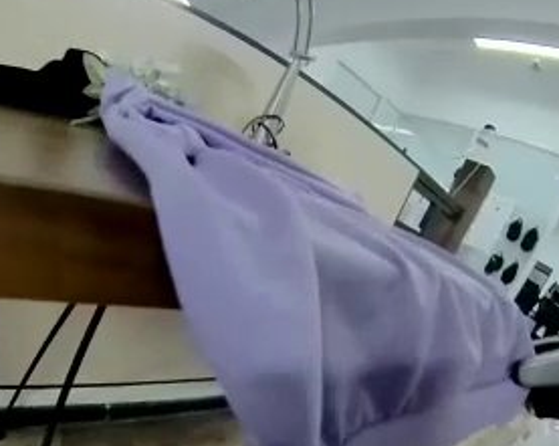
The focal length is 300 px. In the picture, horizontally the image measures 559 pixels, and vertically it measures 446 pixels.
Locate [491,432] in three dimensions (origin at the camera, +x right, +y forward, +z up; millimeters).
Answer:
(1334, 1313, -1206)

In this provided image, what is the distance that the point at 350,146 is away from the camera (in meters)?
0.87

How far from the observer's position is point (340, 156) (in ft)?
2.83

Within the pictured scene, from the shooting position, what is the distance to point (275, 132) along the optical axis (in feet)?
1.97

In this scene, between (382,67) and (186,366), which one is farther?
(382,67)

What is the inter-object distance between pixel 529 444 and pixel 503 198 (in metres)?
2.80

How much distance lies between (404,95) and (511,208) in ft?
7.12

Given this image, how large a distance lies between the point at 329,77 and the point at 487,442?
3840mm

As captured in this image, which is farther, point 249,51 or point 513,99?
point 513,99

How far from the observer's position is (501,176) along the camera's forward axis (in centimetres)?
305.0

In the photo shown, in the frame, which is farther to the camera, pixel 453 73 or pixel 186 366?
pixel 453 73

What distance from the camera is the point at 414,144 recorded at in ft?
13.34

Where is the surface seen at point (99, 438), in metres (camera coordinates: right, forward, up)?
(-0.496, 0.604, -0.532)

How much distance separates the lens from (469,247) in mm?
3089

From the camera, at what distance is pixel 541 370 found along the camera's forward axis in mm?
192

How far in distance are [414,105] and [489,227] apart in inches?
80.21

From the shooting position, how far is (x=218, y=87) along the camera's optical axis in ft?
2.12

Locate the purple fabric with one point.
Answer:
(311, 336)
